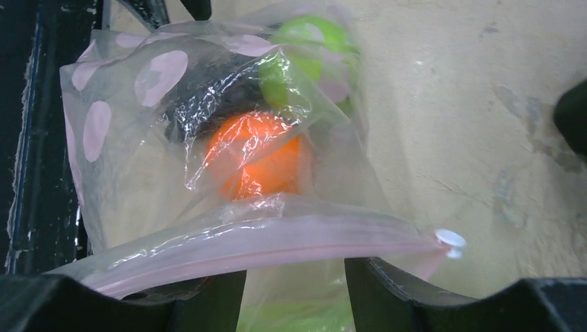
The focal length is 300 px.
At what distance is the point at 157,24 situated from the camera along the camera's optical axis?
0.20 m

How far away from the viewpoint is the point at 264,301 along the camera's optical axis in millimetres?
243

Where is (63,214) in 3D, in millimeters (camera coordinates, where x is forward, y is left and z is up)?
(276, 219, -41)

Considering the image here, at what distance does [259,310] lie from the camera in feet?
0.79

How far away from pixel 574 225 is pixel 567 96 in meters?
0.10

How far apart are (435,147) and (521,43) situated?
0.12 metres

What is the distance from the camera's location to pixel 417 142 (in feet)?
0.84

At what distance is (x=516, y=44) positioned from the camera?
26.0 cm

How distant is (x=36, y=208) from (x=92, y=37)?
0.18 m

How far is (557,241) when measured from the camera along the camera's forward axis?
0.23 meters

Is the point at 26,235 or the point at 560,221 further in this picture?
the point at 26,235

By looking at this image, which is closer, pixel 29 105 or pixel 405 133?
pixel 405 133

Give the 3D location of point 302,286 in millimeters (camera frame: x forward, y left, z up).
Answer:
(242, -3, -94)

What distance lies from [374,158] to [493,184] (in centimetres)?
9.7

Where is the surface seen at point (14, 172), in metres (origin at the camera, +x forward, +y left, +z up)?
(0.283, 0.271, -0.003)

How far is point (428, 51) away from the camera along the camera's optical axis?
0.879 ft

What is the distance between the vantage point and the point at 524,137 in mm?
246

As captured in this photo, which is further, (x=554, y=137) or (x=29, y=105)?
(x=29, y=105)

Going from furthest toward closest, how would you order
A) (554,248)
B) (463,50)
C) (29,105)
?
(29,105), (463,50), (554,248)

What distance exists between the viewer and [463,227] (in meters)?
0.24

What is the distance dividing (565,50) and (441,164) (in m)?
0.15

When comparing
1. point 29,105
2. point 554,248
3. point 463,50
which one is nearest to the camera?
point 554,248

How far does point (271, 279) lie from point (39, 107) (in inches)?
11.26
